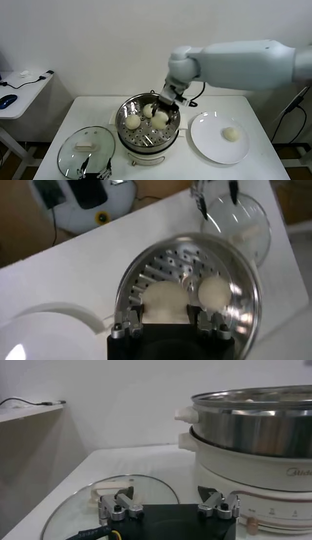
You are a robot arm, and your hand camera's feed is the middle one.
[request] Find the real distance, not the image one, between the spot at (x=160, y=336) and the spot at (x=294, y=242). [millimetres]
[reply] 1648
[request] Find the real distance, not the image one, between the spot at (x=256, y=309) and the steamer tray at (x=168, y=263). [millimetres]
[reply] 208
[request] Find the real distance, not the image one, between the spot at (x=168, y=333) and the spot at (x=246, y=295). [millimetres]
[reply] 276
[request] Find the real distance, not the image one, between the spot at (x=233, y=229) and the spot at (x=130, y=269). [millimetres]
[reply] 434
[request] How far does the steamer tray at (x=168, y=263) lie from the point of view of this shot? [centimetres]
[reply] 35.8
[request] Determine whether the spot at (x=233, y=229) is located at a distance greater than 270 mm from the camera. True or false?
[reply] true
